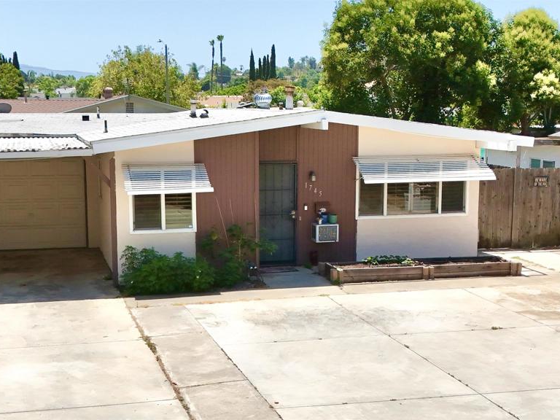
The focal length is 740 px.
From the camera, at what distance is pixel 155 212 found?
12332mm

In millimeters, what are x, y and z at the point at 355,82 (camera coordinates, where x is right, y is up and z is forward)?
(3628, 6123, 35859)

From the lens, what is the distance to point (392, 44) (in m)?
34.0

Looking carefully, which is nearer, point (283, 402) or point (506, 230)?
point (283, 402)

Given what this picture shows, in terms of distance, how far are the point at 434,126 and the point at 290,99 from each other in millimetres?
2809

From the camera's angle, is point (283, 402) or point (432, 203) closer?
point (283, 402)

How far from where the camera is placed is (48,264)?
46.1 ft

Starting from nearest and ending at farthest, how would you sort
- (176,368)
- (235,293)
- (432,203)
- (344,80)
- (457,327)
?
(176,368)
(457,327)
(235,293)
(432,203)
(344,80)

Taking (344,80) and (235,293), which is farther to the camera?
(344,80)

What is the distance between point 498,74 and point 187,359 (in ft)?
96.0

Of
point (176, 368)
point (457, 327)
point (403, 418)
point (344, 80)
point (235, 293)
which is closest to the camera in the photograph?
point (403, 418)

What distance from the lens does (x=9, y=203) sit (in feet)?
50.4

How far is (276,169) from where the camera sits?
13581 mm

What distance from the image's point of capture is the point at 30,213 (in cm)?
1549

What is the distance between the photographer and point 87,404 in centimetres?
714

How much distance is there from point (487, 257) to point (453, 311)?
3.54 meters

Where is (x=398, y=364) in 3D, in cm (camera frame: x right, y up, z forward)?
(135, -176, 852)

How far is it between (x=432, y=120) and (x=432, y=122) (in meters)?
0.44

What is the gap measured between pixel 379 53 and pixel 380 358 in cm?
2768

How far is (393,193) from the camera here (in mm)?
14077

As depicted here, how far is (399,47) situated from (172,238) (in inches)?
940

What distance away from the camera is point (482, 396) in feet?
24.8

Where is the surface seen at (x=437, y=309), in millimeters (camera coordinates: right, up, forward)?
(2320, -1470, 11042)
